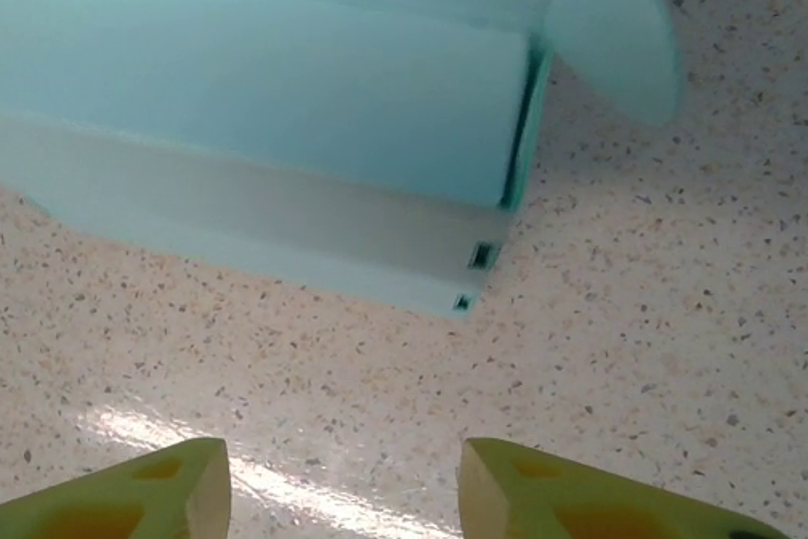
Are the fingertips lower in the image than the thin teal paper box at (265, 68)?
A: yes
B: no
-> A
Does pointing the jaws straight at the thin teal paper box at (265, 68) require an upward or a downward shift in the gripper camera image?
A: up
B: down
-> A
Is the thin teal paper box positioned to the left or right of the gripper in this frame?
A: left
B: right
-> A
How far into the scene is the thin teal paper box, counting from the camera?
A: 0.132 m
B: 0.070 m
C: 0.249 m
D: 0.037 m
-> A
